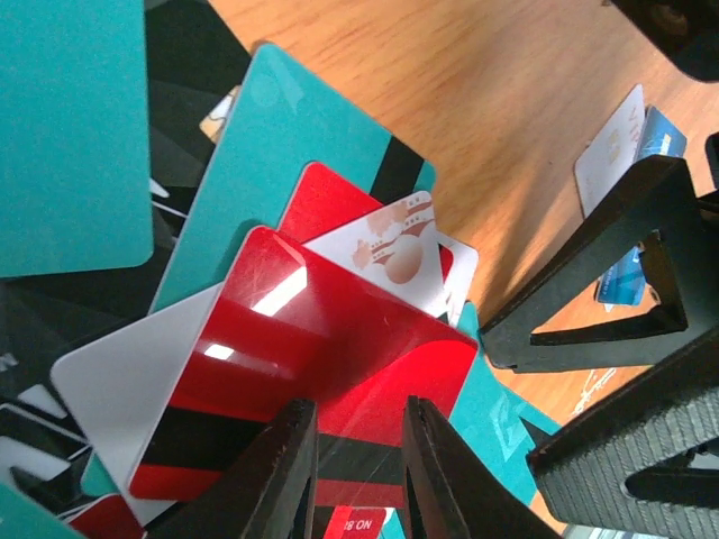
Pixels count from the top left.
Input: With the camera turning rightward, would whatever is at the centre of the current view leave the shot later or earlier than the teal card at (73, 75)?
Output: later
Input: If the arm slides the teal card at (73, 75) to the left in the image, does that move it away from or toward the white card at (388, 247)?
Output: away from
